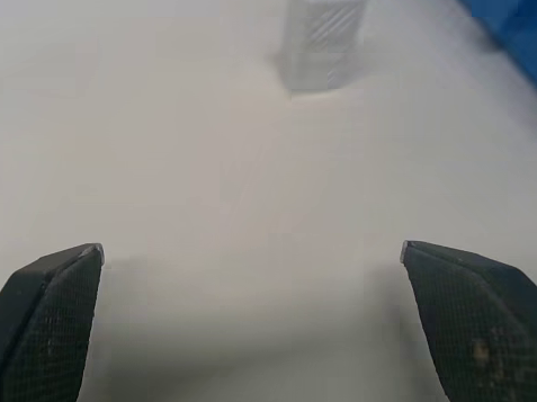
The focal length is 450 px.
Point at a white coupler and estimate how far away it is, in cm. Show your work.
Location: (321, 15)
Endpoints: (285, 25), (355, 38)
Apparent size = √((355 - 285)² + (38 - 25)²) = 71 px
Real size ≈ 2.4 cm
Distance = focal length · real size / apparent size = 450 · 2.4 / 71 = 15.2 cm
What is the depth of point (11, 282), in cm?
7.3
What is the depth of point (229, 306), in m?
0.109
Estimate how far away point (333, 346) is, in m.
0.103
